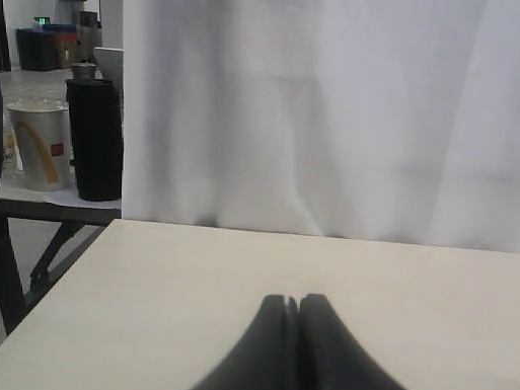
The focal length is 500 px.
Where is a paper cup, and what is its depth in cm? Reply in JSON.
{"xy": [41, 121], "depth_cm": 76.5}
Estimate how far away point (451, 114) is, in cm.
64.3
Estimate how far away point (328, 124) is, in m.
0.64
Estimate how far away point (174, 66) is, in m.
0.61
